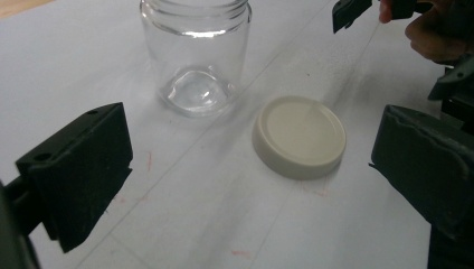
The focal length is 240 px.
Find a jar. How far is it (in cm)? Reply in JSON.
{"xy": [196, 30], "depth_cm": 17.8}
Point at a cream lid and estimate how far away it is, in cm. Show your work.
Pixel: (299, 136)
Edges: (253, 137), (344, 137)
Size in pixels = 344 - 253 = 91 px
Actual size: about 8.3 cm
Depth = focal length * actual size / size in pixels = 240 * 8.3 / 91 = 21.9 cm
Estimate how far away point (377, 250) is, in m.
0.18
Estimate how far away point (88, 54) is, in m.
0.28
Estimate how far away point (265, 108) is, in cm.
22.8
